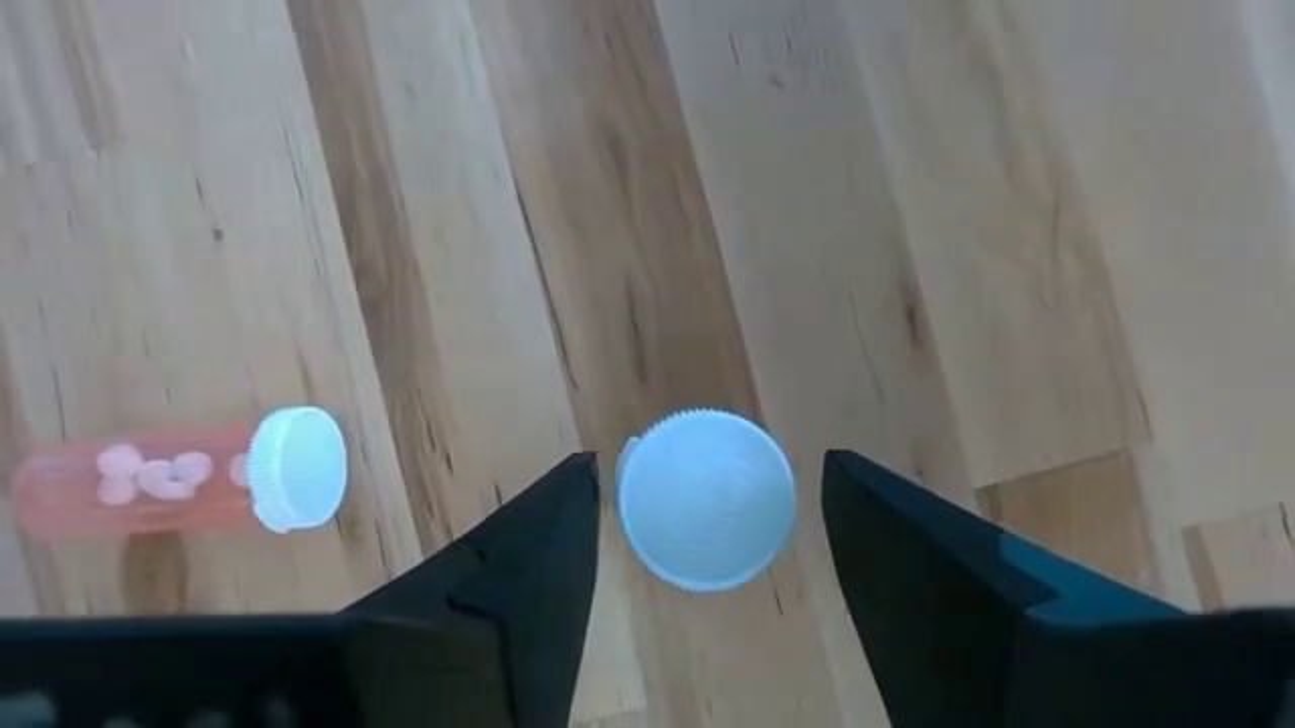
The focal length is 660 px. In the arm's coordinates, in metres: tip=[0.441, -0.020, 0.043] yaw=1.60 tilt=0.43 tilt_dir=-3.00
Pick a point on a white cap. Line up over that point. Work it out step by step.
White cap: at (298, 443)
Going straight down, the gripper lands at: (725, 475)
Gap right in the image ≈ -0.091 m
Gap up in the image ≈ 0.004 m
Image right, in the arm's axes = (cos(yaw), sin(yaw)) = (cos(1.60), sin(1.60)) = (-0.029, 1.000)
Image up, in the arm's axes = (-sin(yaw), cos(yaw)) = (-1.000, -0.029)
Move = gap right · image right + gap up · image up = -0.091 · (-0.029, 1.000) + 0.004 · (-1.000, -0.029) = (-0.001, -0.091) m
Goal = tip + move = (0.441, -0.020) + (-0.001, -0.091) = (0.440, -0.111) m
Length of the move = √((-0.001)² + (-0.091)²) = 0.091 m
Lined up to begin with (within 0.02 m)? 0.091 ≥ 0.02, so no
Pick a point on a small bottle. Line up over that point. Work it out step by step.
Small bottle: at (199, 478)
Going straight down, the gripper lands at: (725, 475)
Gap right in the image ≈ -0.122 m
Gap up in the image ≈ -0.005 m
Image right, in the arm's axes = (cos(yaw), sin(yaw)) = (cos(1.60), sin(1.60)) = (-0.029, 1.000)
Image up, in the arm's axes = (-sin(yaw), cos(yaw)) = (-1.000, -0.029)
Move = gap right · image right + gap up · image up = -0.122 · (-0.029, 1.000) + (-0.005) · (-1.000, -0.029) = (0.009, -0.122) m
Goal = tip + move = (0.441, -0.020) + (0.009, -0.122) = (0.450, -0.142) m
Length of the move = √(0.009² + (-0.122)²) = 0.122 m
Lined up to begin with (within 0.02 m)? 0.122 ≥ 0.02, so no
